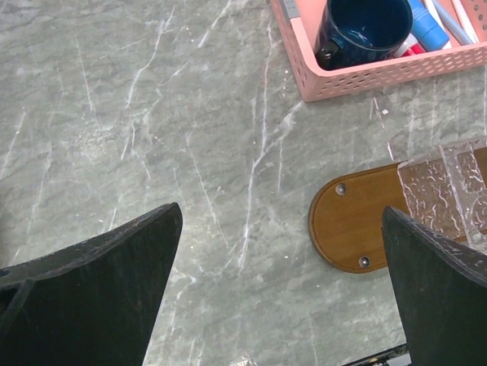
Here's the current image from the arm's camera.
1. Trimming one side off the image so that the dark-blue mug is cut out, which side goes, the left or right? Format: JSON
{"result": "right"}
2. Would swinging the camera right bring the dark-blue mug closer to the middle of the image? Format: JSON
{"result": "yes"}
